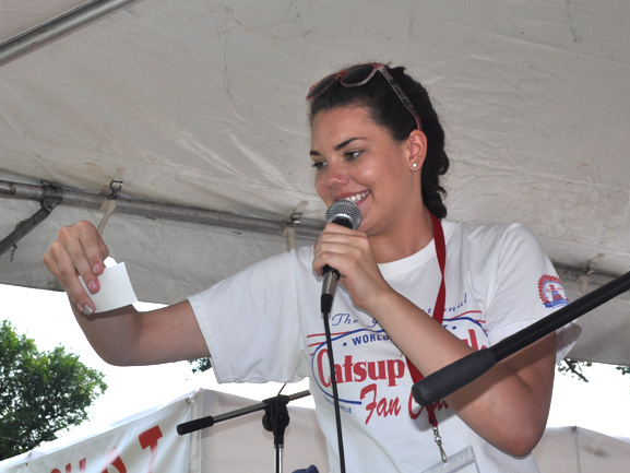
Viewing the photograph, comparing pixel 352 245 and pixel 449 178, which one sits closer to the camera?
pixel 352 245

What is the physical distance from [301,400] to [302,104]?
4.47 feet

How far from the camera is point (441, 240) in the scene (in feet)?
5.71

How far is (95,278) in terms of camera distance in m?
1.27

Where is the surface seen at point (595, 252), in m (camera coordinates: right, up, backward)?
(1.30, -0.08, -3.43)

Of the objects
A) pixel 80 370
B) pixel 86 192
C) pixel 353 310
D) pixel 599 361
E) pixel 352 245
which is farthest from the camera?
pixel 80 370

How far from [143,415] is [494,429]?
2093mm

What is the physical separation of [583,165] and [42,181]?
2.08 meters

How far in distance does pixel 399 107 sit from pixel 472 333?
606 mm

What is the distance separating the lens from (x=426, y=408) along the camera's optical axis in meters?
1.47

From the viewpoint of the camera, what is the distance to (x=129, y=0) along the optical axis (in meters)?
2.07

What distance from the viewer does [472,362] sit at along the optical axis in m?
0.87

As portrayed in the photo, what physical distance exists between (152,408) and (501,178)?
1.74 m

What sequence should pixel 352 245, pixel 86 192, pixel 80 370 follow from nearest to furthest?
1. pixel 352 245
2. pixel 86 192
3. pixel 80 370

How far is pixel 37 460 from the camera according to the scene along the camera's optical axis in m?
3.04

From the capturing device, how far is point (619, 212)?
10.3ft

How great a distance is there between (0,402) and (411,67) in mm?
15155

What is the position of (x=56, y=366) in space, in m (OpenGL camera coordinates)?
(-5.91, -2.96, -16.88)

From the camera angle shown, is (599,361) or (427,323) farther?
(599,361)

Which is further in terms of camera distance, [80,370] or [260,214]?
[80,370]

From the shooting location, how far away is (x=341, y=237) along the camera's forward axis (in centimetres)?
132

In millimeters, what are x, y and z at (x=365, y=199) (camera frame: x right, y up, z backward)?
(111, 82, -1643)

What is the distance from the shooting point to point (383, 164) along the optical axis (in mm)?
1685
